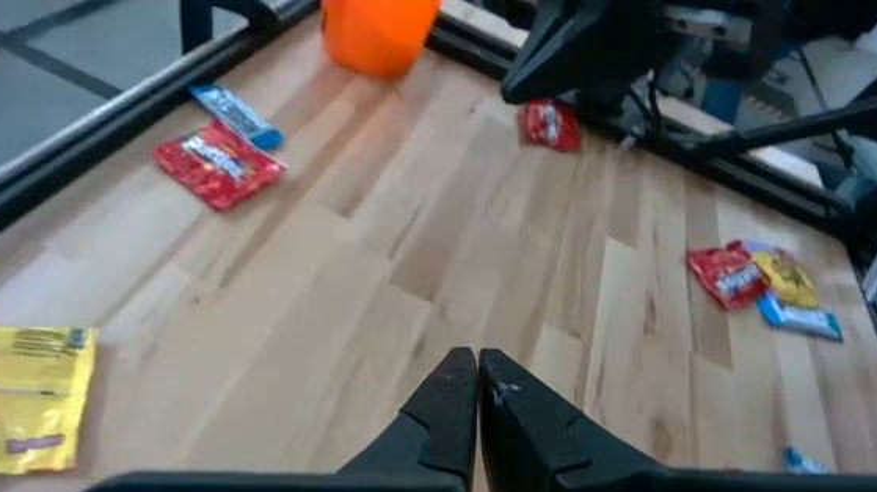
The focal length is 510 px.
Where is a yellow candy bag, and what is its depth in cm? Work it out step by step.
Position in the image: (13, 373)
Opposite edges: (12, 328), (12, 472)
Size in pixels = 472 - 328 = 144 px
True size: about 7.7 cm
Depth = focal length * true size / size in pixels = 510 * 7.7 / 144 = 27.3 cm
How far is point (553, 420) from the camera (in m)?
0.072
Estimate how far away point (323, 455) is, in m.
0.301
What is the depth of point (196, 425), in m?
0.290
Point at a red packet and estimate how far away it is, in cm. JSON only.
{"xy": [207, 159], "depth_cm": 40.5}
